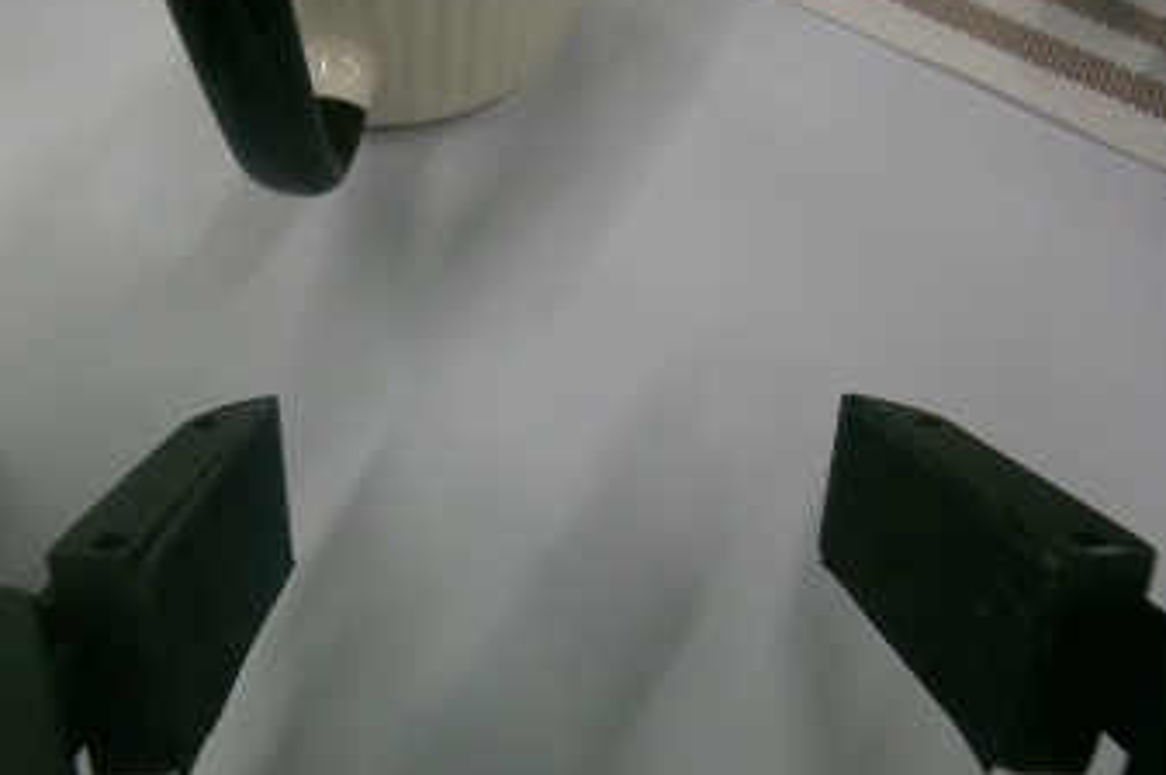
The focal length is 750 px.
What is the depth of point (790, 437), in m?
0.133
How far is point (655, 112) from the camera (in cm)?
16.1
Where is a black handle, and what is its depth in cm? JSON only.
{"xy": [292, 129], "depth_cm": 9.7}
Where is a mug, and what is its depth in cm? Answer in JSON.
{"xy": [368, 50], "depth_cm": 12.9}
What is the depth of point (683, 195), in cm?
15.3
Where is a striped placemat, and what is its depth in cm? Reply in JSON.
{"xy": [1091, 50], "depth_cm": 17.5}
